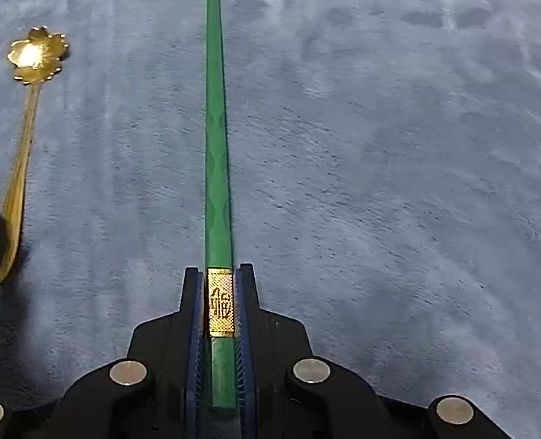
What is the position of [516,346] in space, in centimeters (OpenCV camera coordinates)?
(7.8, 4.1, 12.7)

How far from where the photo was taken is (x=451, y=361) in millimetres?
127

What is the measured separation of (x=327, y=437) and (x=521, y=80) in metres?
0.174

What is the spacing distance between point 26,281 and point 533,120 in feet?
0.663

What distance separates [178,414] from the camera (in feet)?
0.237

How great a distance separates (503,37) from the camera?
0.187 m

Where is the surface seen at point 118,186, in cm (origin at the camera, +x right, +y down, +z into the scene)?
(-5.3, -1.1, 15.6)

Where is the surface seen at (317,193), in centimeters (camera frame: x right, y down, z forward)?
(1.5, -0.8, 15.3)

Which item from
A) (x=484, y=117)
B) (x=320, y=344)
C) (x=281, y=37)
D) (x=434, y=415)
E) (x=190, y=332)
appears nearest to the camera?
(x=434, y=415)

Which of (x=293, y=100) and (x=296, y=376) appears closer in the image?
(x=296, y=376)

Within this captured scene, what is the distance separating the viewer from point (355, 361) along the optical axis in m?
0.128

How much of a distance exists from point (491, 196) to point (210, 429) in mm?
119

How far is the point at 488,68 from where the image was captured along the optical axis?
0.584ft

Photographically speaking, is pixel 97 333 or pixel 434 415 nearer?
pixel 434 415

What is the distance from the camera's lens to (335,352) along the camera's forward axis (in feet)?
0.426

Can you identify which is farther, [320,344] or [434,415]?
[320,344]

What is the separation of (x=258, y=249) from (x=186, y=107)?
6.5 centimetres

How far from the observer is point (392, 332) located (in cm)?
13.2

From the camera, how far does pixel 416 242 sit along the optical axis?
0.144m

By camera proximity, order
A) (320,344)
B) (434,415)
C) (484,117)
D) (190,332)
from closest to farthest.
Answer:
(434,415)
(190,332)
(320,344)
(484,117)

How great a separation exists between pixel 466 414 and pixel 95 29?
21.0 centimetres

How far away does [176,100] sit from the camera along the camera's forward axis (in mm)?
172

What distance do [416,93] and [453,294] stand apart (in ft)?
0.265
